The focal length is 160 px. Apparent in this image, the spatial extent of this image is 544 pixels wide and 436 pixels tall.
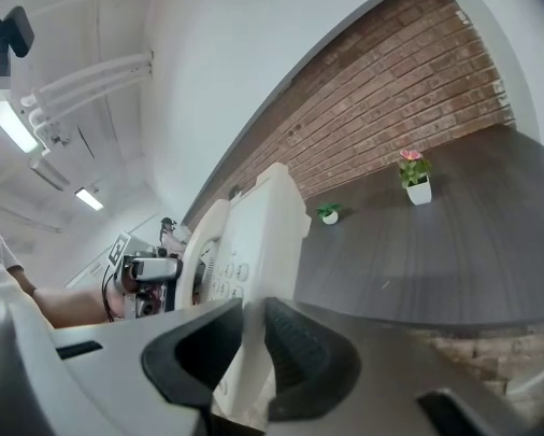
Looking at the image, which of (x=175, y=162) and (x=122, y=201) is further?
(x=122, y=201)

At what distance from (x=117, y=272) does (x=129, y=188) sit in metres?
5.10

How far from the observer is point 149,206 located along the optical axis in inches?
152.69

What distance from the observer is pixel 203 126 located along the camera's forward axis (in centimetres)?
121.4

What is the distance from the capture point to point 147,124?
183.0 centimetres

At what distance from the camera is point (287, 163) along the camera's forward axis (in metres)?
1.16

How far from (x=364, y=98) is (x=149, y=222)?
509.1 cm

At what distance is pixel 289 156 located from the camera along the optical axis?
111.6 centimetres

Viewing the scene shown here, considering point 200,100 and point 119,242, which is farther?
point 200,100

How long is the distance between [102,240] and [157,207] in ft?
6.06

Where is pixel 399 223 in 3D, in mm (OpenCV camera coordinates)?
(367, 15, 411)

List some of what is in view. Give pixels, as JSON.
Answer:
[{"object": "telephone", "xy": [255, 240]}]

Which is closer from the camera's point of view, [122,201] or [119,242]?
[119,242]

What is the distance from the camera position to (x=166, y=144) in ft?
6.04

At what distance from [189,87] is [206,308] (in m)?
1.58

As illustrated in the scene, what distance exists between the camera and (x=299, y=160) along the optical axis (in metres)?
1.09

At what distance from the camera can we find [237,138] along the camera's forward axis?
44.77 inches

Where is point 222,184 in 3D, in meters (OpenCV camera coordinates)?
(-0.596, -0.404, 1.862)
